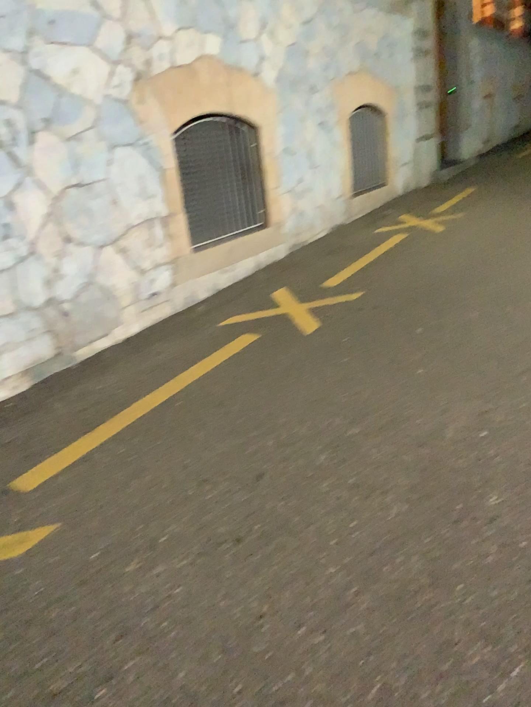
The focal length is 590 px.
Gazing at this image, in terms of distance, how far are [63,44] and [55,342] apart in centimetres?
191

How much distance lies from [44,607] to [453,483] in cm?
156

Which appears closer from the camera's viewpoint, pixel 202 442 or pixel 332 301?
pixel 202 442

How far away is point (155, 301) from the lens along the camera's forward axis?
460 cm

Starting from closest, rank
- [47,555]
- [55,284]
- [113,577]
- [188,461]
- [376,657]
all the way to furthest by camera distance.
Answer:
[376,657], [113,577], [47,555], [188,461], [55,284]

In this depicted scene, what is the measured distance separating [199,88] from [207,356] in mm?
2307

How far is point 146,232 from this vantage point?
14.7ft

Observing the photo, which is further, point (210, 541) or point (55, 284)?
point (55, 284)

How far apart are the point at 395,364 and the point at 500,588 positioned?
1.75 m

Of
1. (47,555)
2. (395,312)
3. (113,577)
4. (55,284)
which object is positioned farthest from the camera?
(395,312)

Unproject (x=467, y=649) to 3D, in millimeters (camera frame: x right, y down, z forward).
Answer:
(557, 833, 1608)

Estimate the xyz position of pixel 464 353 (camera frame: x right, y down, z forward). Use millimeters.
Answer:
(1161, 45, 3396)

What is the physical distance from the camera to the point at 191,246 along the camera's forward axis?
15.9ft

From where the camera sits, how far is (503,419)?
2617 millimetres

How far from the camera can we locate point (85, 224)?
4051mm

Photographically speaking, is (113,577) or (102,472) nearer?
(113,577)

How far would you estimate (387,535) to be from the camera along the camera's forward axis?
2.12m

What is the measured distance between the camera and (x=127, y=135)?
4.28 meters

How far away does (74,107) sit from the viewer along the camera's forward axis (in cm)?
388

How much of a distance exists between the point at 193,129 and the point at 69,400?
251cm

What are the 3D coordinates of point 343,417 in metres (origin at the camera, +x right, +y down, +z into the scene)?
(0.39, 0.35, 2.91)

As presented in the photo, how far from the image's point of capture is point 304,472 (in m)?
2.50

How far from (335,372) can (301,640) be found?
6.09ft
